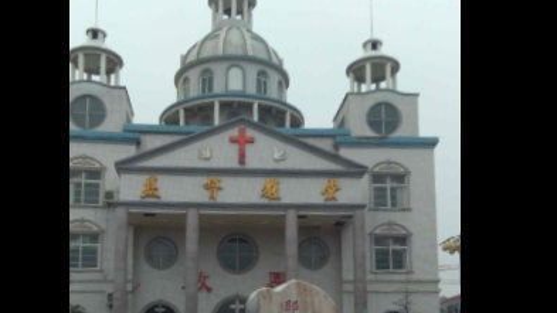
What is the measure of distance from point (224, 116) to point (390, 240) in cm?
814

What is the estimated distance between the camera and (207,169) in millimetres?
23105

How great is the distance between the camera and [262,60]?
100 ft

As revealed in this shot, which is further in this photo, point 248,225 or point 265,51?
point 265,51

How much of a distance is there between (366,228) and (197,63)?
10.1 m

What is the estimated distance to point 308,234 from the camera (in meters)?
25.6

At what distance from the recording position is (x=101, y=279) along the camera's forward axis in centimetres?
2444

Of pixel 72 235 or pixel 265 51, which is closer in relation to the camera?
pixel 72 235

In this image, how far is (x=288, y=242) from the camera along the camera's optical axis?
901 inches

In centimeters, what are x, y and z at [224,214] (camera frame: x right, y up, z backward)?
(-163, -175, -2317)

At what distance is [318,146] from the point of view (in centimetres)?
2492

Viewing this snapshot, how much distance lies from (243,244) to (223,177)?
3.14 metres

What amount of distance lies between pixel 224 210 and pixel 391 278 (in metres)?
6.39

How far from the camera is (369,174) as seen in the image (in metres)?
26.3

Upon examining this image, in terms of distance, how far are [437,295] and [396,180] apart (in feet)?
13.4

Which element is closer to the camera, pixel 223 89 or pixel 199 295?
pixel 199 295

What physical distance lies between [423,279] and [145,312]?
9149 millimetres

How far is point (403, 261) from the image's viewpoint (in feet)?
84.3

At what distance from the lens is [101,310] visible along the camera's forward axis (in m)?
24.1

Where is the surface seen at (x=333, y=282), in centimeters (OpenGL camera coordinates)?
(182, -415, -2532)

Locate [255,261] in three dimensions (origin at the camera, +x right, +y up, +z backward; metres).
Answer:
(-0.74, -3.42, -25.06)
